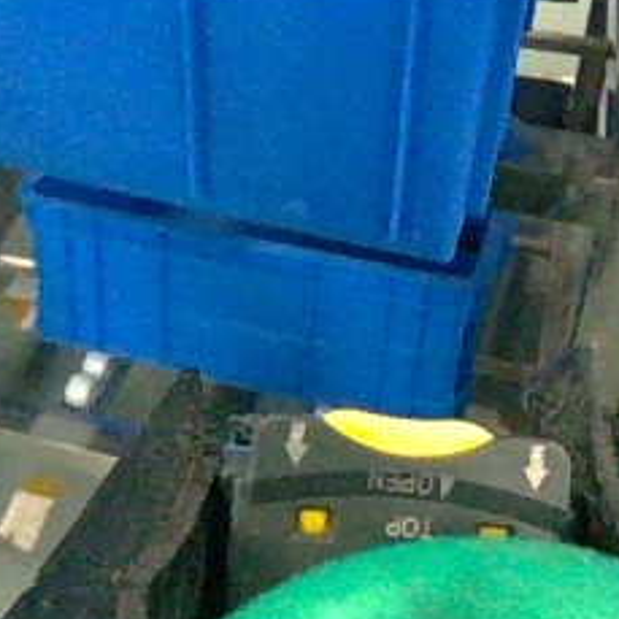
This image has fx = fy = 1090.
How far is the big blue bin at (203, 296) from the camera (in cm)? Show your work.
Actual span ~ 38.3 cm
Opposite edges: (41, 285), (483, 317)
Span in pixels = sqrt((483 - 41)**2 + (317 - 285)**2) = 443 px
Depth = focal length * actual span / span in pixels = 1090 * 38.3 / 443 = 94.2 cm
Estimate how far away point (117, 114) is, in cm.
50.2
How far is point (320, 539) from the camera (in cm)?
8.5
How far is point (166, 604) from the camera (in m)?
0.069
